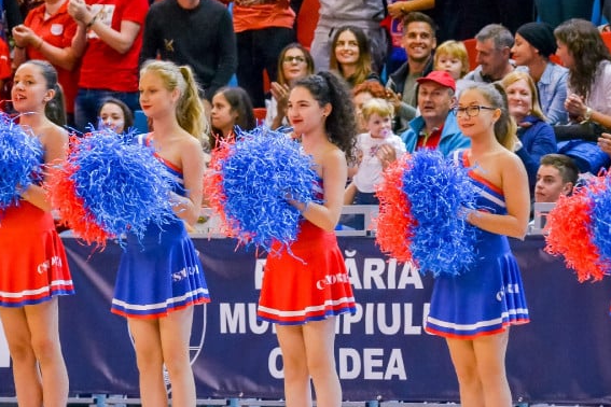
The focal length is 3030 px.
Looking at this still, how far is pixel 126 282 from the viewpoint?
46.5ft

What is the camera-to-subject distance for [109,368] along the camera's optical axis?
18.0 m

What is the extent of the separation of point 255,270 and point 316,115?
134 inches

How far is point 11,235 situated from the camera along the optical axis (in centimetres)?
1442

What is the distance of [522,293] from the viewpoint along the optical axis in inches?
530

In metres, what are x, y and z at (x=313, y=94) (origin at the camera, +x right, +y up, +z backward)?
(0.03, 0.51, -13.98)

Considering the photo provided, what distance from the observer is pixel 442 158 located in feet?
43.6

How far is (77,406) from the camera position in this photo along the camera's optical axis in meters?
19.1

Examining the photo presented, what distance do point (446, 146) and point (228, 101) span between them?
1.73 m

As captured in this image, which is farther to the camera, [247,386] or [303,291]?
[247,386]

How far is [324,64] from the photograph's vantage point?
22129 mm

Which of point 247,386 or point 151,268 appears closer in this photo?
point 151,268

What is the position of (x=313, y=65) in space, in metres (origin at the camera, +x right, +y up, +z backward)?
(0.05, 0.91, -19.96)

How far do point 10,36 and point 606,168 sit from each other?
770 centimetres

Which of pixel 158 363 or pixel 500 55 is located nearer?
pixel 158 363

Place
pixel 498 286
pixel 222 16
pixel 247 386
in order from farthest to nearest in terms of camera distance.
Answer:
pixel 222 16 → pixel 247 386 → pixel 498 286

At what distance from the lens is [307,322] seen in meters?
13.8

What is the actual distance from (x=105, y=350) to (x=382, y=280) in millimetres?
2098

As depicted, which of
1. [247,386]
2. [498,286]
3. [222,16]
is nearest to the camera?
[498,286]

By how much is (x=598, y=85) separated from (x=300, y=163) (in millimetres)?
4996

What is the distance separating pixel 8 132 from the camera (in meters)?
14.0

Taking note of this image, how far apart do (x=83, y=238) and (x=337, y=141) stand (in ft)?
4.19

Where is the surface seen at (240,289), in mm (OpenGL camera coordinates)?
(-372, -494, -17434)
